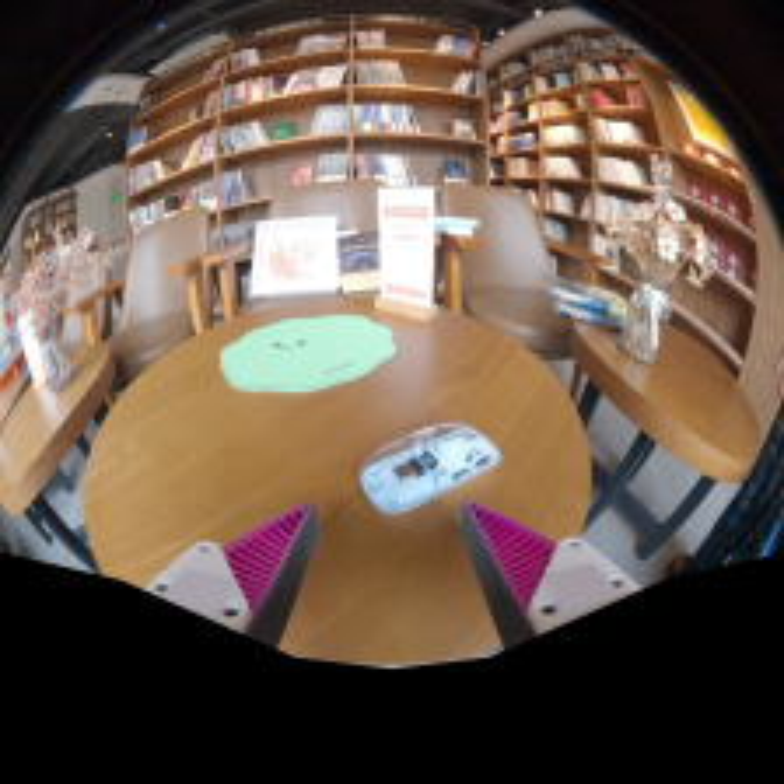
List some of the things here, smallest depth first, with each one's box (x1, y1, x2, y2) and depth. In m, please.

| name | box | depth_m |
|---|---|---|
| green mouse pad | [220, 315, 396, 392] | 0.395 |
| white sign stand | [374, 189, 438, 322] | 0.426 |
| brown leather chair | [70, 206, 210, 385] | 0.924 |
| white framed picture | [252, 217, 340, 298] | 0.936 |
| book | [340, 231, 382, 294] | 0.952 |
| brown leather chair | [438, 182, 570, 360] | 1.091 |
| book | [315, 154, 346, 182] | 1.514 |
| book | [441, 158, 469, 182] | 1.655 |
| book | [290, 164, 312, 186] | 1.655 |

